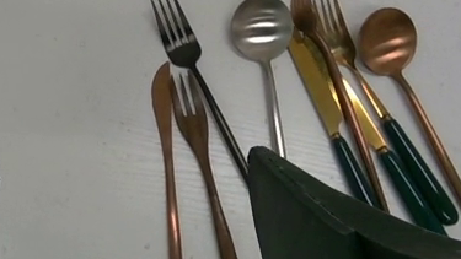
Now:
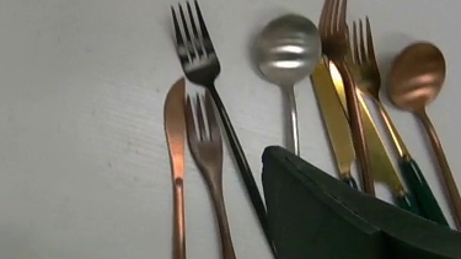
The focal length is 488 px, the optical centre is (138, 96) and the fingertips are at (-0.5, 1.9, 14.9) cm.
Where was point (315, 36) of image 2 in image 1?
[285, 12]
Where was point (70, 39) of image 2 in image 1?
[66, 37]
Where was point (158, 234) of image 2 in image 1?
[152, 203]
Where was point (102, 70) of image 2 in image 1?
[94, 61]
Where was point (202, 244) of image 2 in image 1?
[193, 209]
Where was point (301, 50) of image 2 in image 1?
[273, 25]
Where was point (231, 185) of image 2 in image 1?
[217, 153]
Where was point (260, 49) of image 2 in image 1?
[235, 29]
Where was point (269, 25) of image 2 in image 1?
[240, 6]
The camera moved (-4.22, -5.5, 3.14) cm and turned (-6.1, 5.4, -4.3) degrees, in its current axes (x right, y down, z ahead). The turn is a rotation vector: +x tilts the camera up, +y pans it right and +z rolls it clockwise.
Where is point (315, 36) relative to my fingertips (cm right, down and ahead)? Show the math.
In image 1: (285, 12)
Lens distortion: small
Without the rotation = (285, 12) rotated by (6.1, -5.4, 4.3) degrees = (247, -30)
Shift in x = 247 − 315 = -68 px
Pixels from centre = 247 − 138 = 109 px
Depth = (focal length × move right − pixels from centre × move ahead) / shift = (488 × (-4.22) − 109 × 3.14) / (-68) = (-2059.36 − 342.26) / (-68) = -2401.62 / (-68) = 35.3 cm
Right of the camera = (x − centre x) × depth / focal length = (315 − 138) × 35.3 / 488 = 12.8 cm
Down from the camera = (y − centre y) × depth / focal length = (36 − 96) × 35.3 / 488 = -4.3 cm
From the fingertips = (right, down, depth) − fingertips = (12.8, -4.3, 35.3) − (-0.5, 1.9, 14.9) = (13.3, -6.2, 20.4) cm
Is that point where the fingertips would close? no
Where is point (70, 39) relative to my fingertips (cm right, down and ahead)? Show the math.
In image 1: (66, 37)
Lens distortion: small
Without the rotation = (66, 37) rotated by (6.1, -5.4, 4.3) degrees = (23, -25)
Shift in y = -25 − 39 = -64 px
Pixels from centre = -25 − 96 = -121 px
Depth = (focal length × move down − pixels from centre × move ahead) / shift = (488 × (-5.5) − (-121) × 3.14) / (-64) = (-2684 − (-379.94)) / (-64) = -2304.06 / (-64) = 36.0 cm
Right of the camera = (x − centre x) × depth / focal length = (70 − 138) × 36.0 / 488 = -5.0 cm
Down from the camera = (y − centre y) × depth / focal length = (39 − 96) × 36.0 / 488 = -4.2 cm
From the fingertips = (right, down, depth) − fingertips = (-5.0, -4.2, 36.0) − (-0.5, 1.9, 14.9) = (-4.5, -6.1, 21.1) cm
Is that point where the fingertips would close? no
